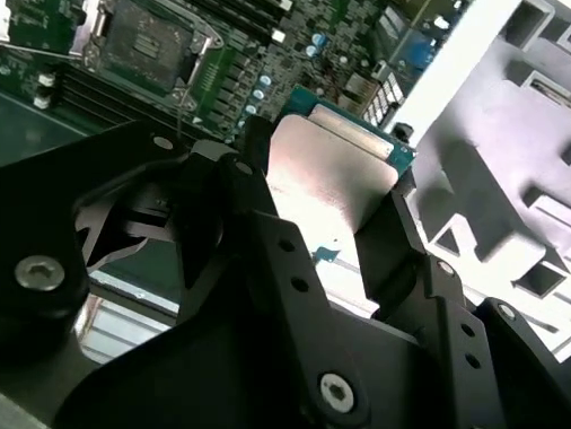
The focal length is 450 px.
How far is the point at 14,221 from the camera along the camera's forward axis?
6.9 centimetres

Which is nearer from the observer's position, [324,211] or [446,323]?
[446,323]

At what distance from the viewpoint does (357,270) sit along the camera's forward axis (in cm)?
45.9

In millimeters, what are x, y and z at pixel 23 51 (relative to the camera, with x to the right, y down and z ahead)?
(-208, -129, 349)

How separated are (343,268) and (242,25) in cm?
25.2

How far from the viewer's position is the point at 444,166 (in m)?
0.383

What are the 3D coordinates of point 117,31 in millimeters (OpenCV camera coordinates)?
(-125, -137, 330)

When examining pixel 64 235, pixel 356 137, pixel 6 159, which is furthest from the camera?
pixel 6 159

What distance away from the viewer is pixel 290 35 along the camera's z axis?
32.3 cm

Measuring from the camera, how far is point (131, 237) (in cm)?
10.4

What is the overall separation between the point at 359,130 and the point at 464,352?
0.074 meters

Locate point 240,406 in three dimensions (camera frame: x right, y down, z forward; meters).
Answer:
(-0.006, 0.027, 0.064)

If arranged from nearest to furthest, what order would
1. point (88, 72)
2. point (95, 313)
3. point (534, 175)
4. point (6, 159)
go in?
point (6, 159) → point (88, 72) → point (534, 175) → point (95, 313)

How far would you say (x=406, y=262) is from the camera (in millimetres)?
127

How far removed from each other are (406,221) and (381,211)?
1.2 centimetres

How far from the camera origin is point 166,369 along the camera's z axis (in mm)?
63

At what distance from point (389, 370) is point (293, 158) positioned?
0.076 metres

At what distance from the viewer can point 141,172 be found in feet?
0.315

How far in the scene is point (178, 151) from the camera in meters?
0.107

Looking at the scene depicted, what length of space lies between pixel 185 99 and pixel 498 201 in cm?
24.4

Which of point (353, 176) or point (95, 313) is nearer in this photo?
point (353, 176)

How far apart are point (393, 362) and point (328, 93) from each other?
0.288m
